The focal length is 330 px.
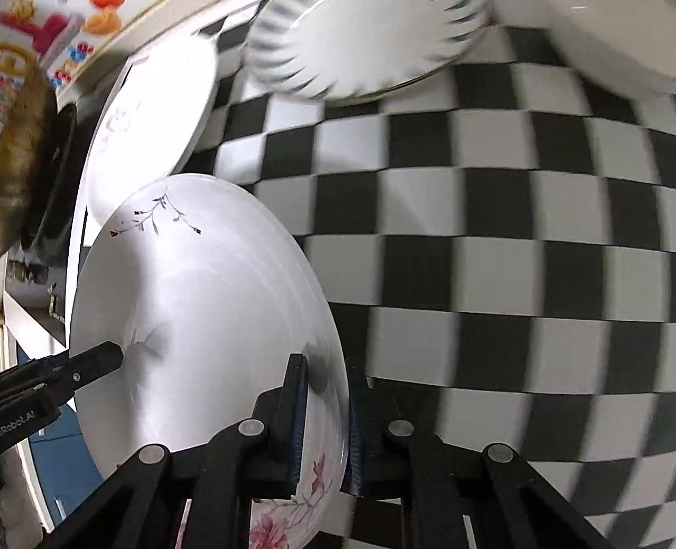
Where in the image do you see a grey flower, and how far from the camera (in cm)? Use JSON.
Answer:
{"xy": [116, 120], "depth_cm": 29.3}

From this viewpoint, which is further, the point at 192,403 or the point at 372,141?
the point at 372,141

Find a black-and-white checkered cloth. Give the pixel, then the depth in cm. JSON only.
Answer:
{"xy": [536, 260], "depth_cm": 14.2}

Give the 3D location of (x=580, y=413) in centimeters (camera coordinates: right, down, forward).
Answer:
(12.7, 7.1, 12.3)

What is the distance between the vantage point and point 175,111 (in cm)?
25.7

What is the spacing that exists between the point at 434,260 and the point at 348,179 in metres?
0.069

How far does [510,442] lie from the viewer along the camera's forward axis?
5.36 inches

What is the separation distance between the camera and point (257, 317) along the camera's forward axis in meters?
0.142

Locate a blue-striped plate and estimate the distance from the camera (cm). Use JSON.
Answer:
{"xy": [368, 22], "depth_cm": 19.1}

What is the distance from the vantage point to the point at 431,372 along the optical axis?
158mm

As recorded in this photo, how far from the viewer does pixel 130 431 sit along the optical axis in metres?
0.162

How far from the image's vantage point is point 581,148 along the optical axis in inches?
5.26

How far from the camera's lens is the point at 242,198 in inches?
4.55

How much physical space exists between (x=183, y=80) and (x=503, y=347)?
35.0 centimetres

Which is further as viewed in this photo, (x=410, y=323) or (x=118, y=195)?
(x=118, y=195)

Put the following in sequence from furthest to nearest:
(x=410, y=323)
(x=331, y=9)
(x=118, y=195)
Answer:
1. (x=118, y=195)
2. (x=331, y=9)
3. (x=410, y=323)

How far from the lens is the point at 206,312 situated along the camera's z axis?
155 millimetres

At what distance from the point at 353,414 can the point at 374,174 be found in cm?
13.6

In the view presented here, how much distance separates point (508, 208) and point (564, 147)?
0.175 ft

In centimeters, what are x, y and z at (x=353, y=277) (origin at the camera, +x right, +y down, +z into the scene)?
(0.8, 0.2, 17.9)
